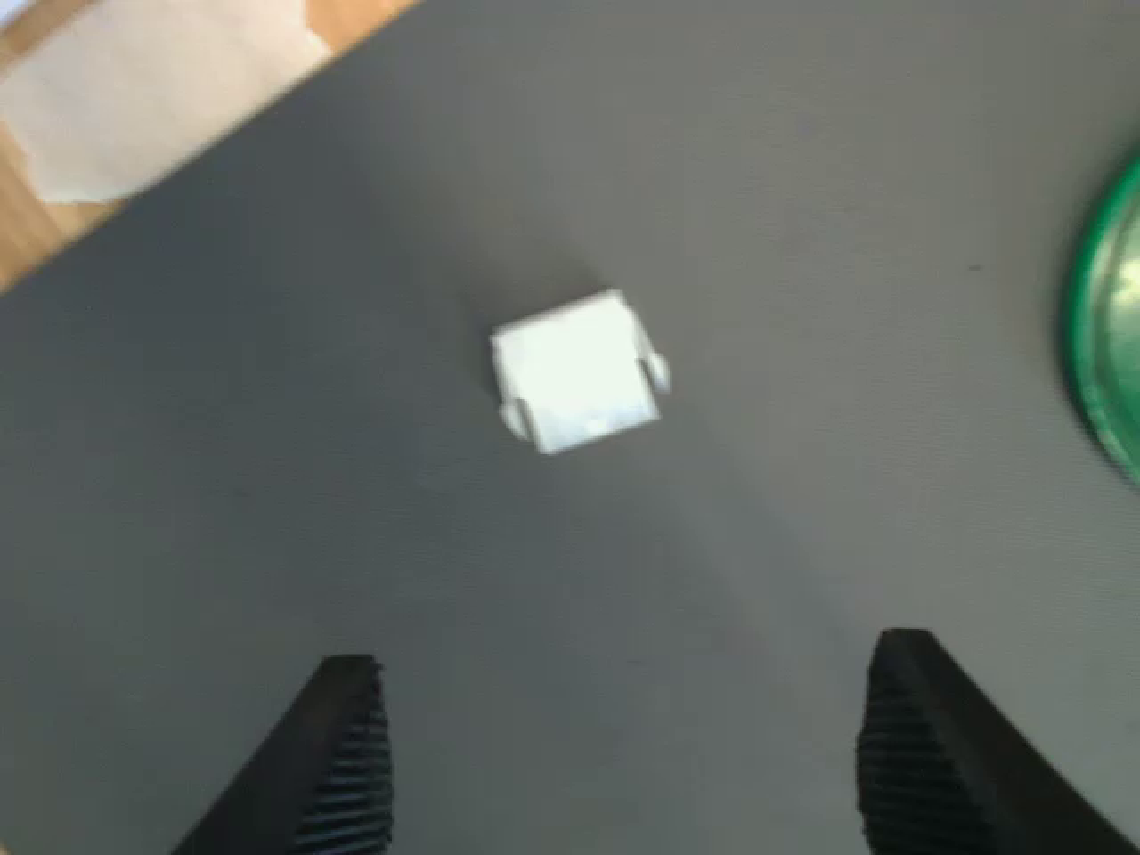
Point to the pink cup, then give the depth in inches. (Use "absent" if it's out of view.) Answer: absent
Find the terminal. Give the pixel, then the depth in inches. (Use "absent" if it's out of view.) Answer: (574,374), 8 inches
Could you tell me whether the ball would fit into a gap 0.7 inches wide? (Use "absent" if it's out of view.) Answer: absent
